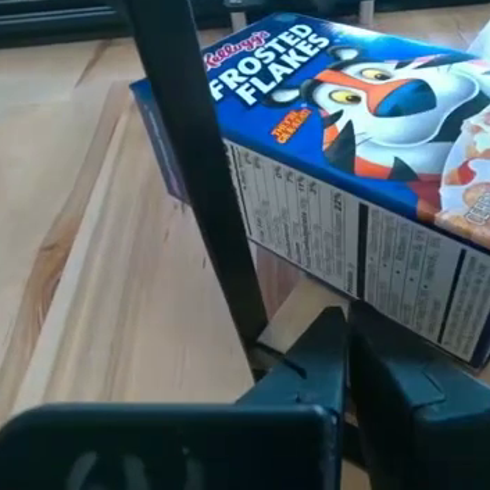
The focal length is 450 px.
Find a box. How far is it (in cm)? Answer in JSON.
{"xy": [411, 170], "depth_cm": 9.7}
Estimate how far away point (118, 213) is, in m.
0.228
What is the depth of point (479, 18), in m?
0.367
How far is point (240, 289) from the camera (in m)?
0.109
